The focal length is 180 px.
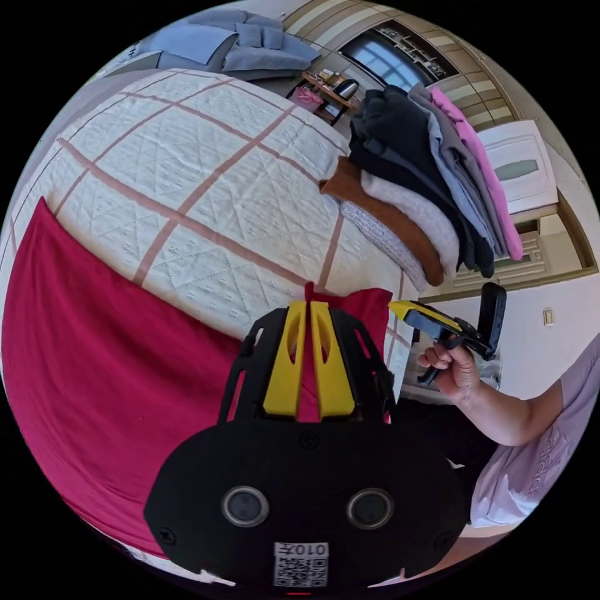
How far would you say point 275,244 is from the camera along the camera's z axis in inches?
7.44

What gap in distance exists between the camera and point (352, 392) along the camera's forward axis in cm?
6.7

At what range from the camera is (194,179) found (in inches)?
5.58

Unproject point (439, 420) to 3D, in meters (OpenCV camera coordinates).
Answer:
(0.417, 0.343, 0.359)

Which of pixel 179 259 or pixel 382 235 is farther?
pixel 382 235

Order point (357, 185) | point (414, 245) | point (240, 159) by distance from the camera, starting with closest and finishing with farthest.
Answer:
point (240, 159) < point (357, 185) < point (414, 245)

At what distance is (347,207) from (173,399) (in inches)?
12.79

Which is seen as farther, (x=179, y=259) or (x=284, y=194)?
(x=284, y=194)

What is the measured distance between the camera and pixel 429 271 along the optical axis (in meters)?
0.294

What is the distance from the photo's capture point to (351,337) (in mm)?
92

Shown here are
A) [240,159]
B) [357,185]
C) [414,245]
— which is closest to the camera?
[240,159]

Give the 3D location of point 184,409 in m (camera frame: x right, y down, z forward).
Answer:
(-0.104, 0.092, 0.119)

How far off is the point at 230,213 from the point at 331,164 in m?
0.230

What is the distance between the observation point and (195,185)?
0.143m

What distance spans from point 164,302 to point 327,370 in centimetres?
14.1

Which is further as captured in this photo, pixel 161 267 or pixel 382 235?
pixel 382 235

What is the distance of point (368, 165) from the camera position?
0.580 ft

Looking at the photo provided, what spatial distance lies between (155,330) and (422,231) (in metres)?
0.368

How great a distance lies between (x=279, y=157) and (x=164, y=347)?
0.284 metres

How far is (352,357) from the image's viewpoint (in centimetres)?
8.1

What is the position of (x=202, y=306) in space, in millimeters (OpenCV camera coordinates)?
(-90, 0, 143)

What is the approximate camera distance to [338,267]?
235mm

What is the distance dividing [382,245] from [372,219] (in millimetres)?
58
